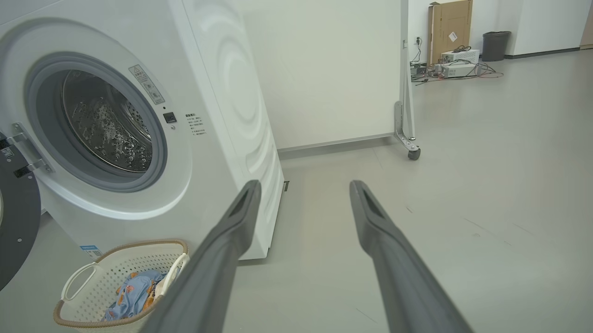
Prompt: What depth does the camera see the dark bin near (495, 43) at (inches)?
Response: 89.2 inches

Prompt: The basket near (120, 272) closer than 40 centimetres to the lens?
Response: Nope

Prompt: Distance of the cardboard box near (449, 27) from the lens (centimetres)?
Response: 241.7 centimetres

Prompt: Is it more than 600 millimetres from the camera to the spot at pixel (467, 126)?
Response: Yep

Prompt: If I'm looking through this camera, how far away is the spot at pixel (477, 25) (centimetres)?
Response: 241.6 centimetres

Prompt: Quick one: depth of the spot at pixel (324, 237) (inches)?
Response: 27.4 inches

